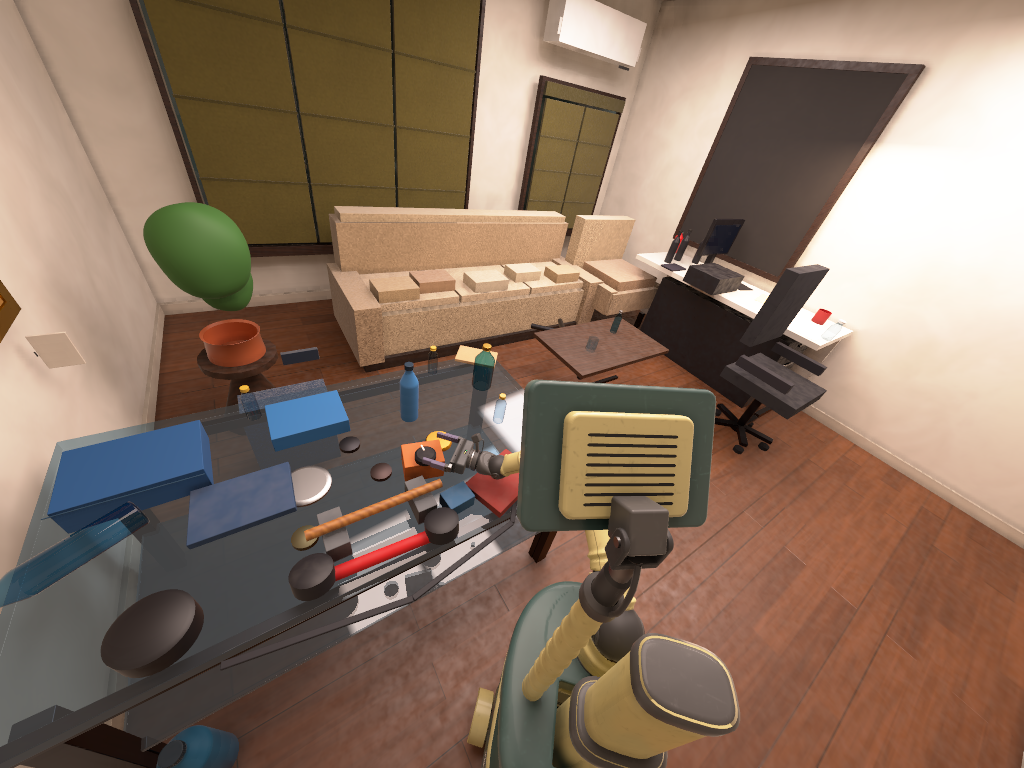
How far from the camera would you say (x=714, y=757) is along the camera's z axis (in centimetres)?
135.7

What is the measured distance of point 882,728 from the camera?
1.52 m

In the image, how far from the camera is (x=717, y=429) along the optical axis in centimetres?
291.7

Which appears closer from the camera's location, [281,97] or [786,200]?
[281,97]

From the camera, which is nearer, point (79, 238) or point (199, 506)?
point (199, 506)

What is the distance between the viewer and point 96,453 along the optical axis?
101.4cm

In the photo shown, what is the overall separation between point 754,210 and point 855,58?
3.466ft

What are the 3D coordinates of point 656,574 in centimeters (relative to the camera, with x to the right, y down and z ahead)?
(75.0, 98.9, 187.9)

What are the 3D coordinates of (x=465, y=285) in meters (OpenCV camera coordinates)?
(-0.391, -0.828, 3.043)

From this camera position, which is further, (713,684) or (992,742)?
(992,742)

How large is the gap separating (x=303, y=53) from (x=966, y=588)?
5.23 metres

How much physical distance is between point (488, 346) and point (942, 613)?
2.86 m

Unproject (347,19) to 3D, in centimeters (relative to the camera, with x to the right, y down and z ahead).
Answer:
(-107.1, -237.4, 235.8)

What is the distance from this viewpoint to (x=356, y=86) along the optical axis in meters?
2.58

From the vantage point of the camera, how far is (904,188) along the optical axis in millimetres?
2540

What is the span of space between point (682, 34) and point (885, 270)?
2.86 metres

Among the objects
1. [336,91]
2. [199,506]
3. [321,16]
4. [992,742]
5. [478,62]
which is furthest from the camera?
[478,62]

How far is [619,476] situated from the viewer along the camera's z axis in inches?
17.26

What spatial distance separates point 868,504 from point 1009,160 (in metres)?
2.27

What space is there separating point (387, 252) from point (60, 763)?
2817 millimetres

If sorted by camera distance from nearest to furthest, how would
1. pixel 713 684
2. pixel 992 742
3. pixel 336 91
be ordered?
pixel 713 684
pixel 992 742
pixel 336 91

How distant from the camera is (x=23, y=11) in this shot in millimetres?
1850

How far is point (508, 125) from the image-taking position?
3470 millimetres
